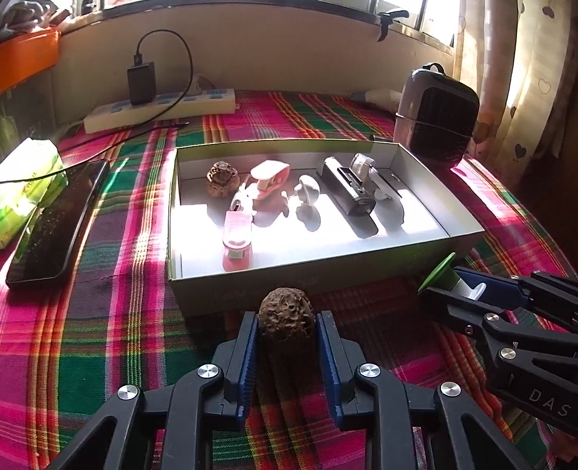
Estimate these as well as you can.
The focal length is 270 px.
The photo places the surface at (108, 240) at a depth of 18 cm.
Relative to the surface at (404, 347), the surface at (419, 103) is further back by 13 cm.
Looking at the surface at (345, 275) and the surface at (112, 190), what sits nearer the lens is the surface at (345, 275).
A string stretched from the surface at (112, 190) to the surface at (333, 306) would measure 23 cm.
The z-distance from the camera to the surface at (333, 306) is 16 cm.
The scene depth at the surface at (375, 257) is 15 cm.
